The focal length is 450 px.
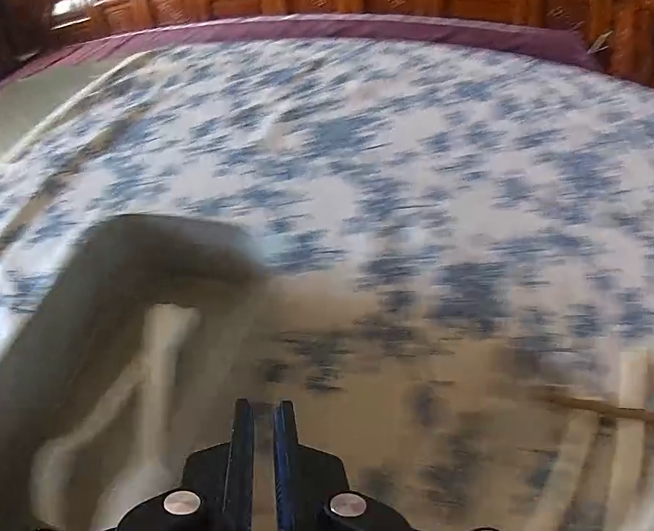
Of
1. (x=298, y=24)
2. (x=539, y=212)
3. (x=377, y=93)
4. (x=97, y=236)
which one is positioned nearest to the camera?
(x=97, y=236)

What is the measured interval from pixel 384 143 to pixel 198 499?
0.364 meters

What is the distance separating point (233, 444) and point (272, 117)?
1.320 ft

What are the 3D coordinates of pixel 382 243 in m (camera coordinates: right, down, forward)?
(0.038, -0.015, 0.305)

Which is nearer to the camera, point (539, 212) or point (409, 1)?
point (539, 212)

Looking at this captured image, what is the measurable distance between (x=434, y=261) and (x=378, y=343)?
0.246ft

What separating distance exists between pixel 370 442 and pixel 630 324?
19.0 centimetres

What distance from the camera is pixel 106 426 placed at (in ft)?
0.708

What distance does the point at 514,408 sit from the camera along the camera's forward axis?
21.5cm

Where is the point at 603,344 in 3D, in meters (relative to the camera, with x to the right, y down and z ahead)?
(0.172, 0.043, 0.237)

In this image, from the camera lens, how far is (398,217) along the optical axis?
32.4 centimetres

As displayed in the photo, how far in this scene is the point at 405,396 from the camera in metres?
0.225

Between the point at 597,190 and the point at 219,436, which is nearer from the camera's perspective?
the point at 219,436

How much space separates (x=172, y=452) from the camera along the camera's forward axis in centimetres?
20.5

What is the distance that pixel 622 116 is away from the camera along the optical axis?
1.454 ft

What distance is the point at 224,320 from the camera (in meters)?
0.264

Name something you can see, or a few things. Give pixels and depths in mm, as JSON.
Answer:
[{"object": "tray", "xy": [22, 374], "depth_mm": 200}]

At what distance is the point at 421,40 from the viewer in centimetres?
91.7
